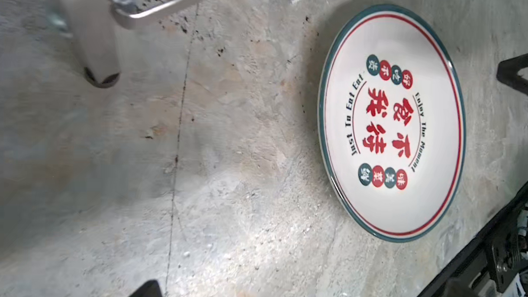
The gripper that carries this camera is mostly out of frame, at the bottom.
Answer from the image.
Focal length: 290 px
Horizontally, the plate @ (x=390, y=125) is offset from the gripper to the right.
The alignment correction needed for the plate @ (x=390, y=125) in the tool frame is 8.9 cm to the right and 4.1 cm down.
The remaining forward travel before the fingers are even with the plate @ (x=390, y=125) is 19.5 cm.
